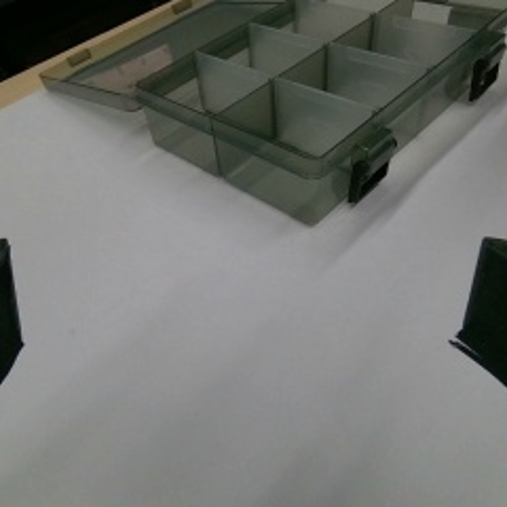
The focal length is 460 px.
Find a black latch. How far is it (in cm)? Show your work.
Position in the image: (374, 153)
Edge pixels: (350, 186), (392, 138)
Size in the image = √((392 - 350)² + (186 - 138)²) = 64 px
Actual size ≈ 2.9 cm
Distance from the camera = focal length × actual size / size in the image = 460 × 2.9 / 64 = 20.8 cm
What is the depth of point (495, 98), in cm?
27.8
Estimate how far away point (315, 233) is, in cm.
22.2
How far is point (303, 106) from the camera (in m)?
0.244
